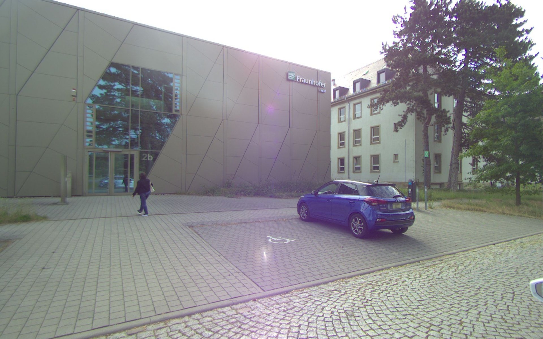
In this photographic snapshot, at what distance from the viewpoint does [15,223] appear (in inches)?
303

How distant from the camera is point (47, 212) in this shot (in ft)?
31.5

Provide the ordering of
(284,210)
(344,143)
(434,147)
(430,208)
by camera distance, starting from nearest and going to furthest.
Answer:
(284,210)
(430,208)
(434,147)
(344,143)

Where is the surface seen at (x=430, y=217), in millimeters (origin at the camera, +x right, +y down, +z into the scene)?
(5941, 1676, 10543)

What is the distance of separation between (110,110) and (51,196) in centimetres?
2611

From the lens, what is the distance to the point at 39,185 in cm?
1425

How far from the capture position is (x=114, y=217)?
877cm

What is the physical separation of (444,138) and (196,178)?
97.0 ft

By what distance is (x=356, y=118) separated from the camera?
3694 centimetres

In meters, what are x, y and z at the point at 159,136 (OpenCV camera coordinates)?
(-18.61, -5.48, 45.27)

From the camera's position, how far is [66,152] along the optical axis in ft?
48.6

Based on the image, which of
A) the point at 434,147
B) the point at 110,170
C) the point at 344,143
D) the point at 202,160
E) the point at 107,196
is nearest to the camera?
the point at 107,196

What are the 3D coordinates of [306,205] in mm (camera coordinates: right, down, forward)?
(1130, 1117, 9413)

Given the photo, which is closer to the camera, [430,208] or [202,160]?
[430,208]

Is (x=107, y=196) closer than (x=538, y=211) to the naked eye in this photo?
No

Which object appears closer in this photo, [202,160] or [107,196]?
[107,196]

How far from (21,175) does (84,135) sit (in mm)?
3319

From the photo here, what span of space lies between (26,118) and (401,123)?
3025cm

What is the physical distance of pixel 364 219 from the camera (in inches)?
284

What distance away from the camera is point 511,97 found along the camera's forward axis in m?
14.0

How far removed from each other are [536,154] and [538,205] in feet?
8.48

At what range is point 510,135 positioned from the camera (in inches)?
544

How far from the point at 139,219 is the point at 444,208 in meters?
13.3
